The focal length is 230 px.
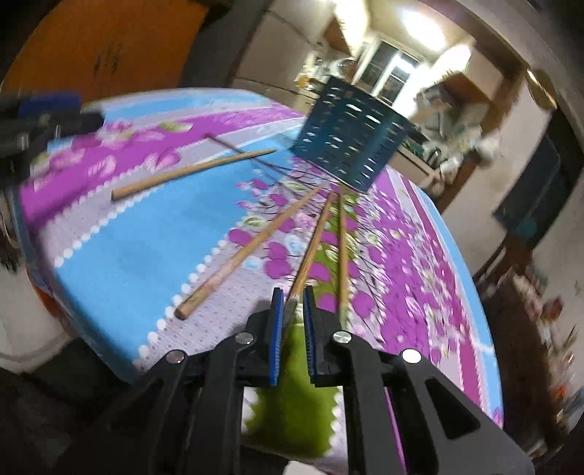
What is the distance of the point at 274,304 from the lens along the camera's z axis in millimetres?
106

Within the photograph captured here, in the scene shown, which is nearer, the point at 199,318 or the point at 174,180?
the point at 199,318

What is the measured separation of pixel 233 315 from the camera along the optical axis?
0.117m

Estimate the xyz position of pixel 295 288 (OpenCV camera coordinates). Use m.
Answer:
(0.001, 0.032, 0.149)

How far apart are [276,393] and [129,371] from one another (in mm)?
74

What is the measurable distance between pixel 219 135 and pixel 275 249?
21.1 centimetres

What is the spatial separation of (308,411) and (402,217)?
13.93 inches

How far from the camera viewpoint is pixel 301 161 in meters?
0.329

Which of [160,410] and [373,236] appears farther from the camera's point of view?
[373,236]

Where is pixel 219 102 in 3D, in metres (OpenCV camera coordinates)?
(-0.169, -0.315, 0.420)

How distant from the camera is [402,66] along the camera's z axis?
2435mm

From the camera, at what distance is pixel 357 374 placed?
60mm

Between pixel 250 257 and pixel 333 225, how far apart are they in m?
0.109

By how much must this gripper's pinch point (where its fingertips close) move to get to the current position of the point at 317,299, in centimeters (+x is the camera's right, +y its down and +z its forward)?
(1.5, 0.4, 2.3)

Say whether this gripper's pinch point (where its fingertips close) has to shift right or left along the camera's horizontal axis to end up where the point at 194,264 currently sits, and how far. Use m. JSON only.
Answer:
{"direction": "left", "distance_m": 0.063}

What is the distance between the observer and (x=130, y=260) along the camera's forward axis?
4.23 inches

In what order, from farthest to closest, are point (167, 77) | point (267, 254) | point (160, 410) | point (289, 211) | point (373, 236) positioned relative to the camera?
1. point (167, 77)
2. point (373, 236)
3. point (289, 211)
4. point (267, 254)
5. point (160, 410)

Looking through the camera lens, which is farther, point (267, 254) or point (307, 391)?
point (267, 254)

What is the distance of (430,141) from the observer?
1.982 metres

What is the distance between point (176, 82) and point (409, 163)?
1.650 m

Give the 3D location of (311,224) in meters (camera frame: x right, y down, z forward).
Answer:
(0.018, -0.017, 0.217)

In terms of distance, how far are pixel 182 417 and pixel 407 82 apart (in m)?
4.042

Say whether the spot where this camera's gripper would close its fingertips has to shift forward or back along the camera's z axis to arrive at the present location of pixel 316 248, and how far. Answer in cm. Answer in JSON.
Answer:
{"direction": "forward", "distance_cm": 6.2}

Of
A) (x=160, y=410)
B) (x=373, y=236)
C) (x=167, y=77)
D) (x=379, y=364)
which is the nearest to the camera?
(x=160, y=410)

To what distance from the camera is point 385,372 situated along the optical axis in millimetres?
65

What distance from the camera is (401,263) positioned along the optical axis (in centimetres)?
24.5

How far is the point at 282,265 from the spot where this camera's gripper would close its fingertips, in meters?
0.039
